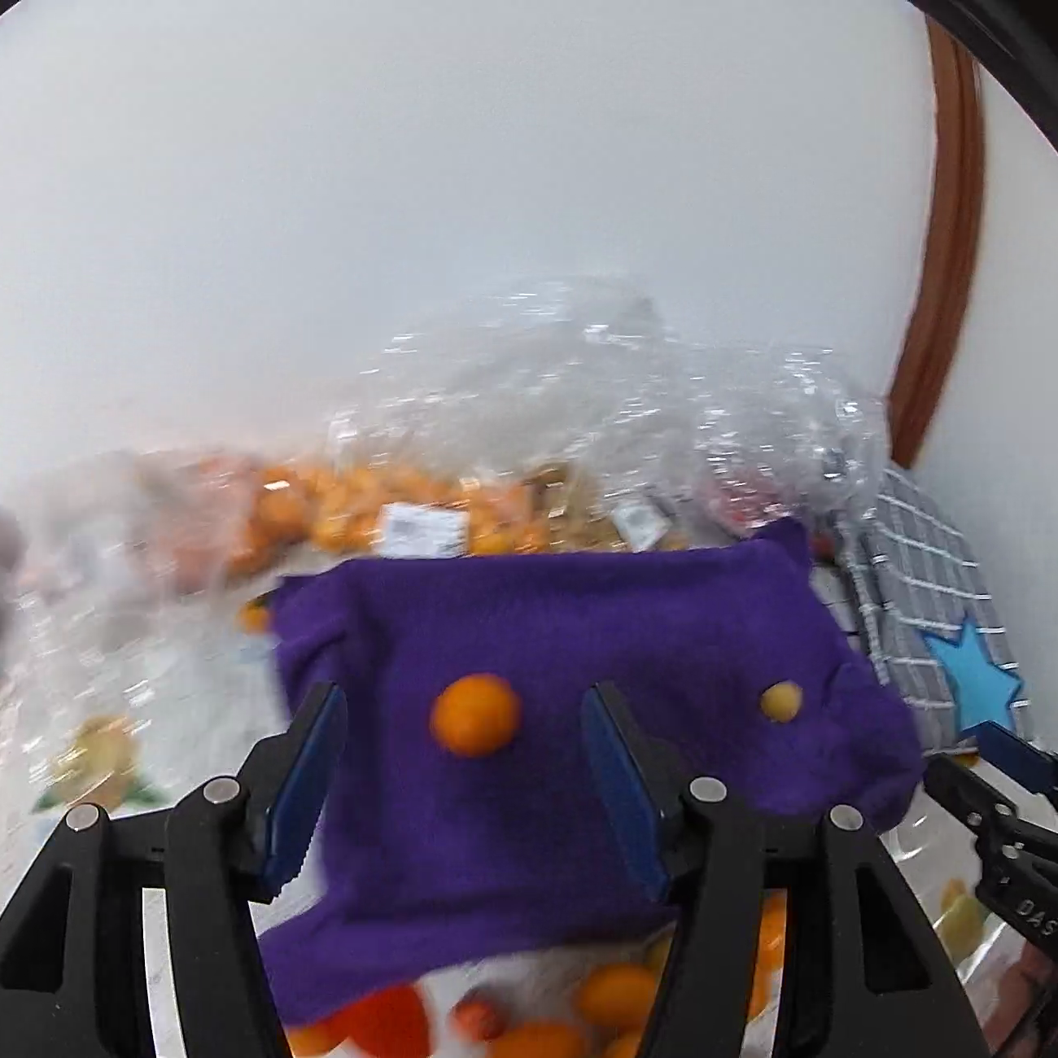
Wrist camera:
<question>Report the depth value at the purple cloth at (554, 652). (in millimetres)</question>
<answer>roughly 294 millimetres</answer>
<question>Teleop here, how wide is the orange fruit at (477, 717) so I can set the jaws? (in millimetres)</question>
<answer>roughly 44 millimetres</answer>
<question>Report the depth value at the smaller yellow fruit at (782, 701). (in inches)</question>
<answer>roughly 9.9 inches</answer>
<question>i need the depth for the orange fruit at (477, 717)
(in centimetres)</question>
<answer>roughly 22.9 centimetres</answer>
